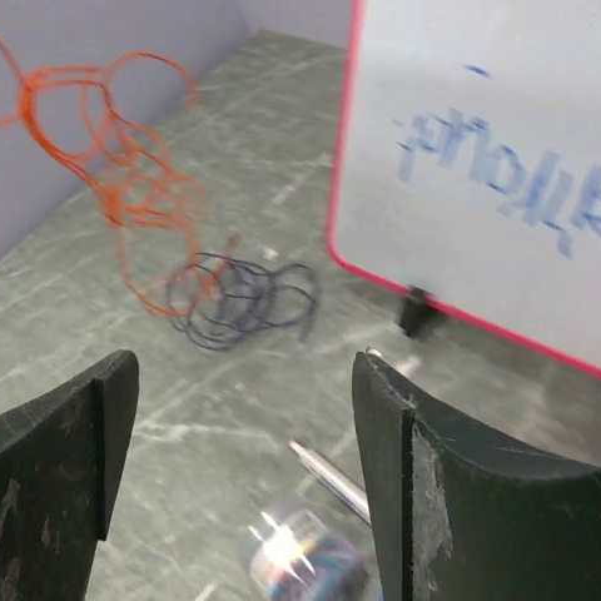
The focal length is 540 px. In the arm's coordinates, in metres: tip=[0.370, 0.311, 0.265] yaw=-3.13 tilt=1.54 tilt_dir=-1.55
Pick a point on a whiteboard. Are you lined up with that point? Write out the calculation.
Whiteboard: at (559, 174)
Going straight down, the gripper lands at: (400, 564)
Gap right in the image ≈ 0.137 m
Gap up in the image ≈ 0.171 m
Image right, in the arm's axes = (cos(yaw), sin(yaw)) = (cos(-3.13), sin(-3.13)) = (-1.000, -0.012)
Image up, in the arm's axes = (-sin(yaw), cos(yaw)) = (0.012, -1.000)
Move = gap right × image right + gap up × image up = 0.137 × (-1.000, -0.012) + 0.171 × (0.012, -1.000) = (-0.135, -0.173) m
New position = tip + move = (0.370, 0.311) + (-0.135, -0.173) = (0.235, 0.138) m
Length of the move = √((-0.135)² + (-0.173)²) = 0.219 m
Lined up (within 0.02 m)? 0.219 ≥ 0.02, so no
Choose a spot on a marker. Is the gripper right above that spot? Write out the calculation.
Marker: at (323, 470)
Going straight down, the gripper lands at: (400, 564)
Gap right in the image ≈ -0.043 m
Gap up in the image ≈ 0.062 m
Image right, in the arm's axes = (cos(yaw), sin(yaw)) = (cos(-3.13), sin(-3.13)) = (-1.000, -0.012)
Image up, in the arm's axes = (-sin(yaw), cos(yaw)) = (0.012, -1.000)
Move = gap right × image right + gap up × image up = -0.043 × (-1.000, -0.012) + 0.062 × (0.012, -1.000) = (0.044, -0.061) m
New position = tip + move = (0.370, 0.311) + (0.044, -0.061) = (0.414, 0.250) m
Length of the move = √(0.044² + (-0.061)²) = 0.075 m
Lined up (within 0.02 m)? 0.075 ≥ 0.02, so no
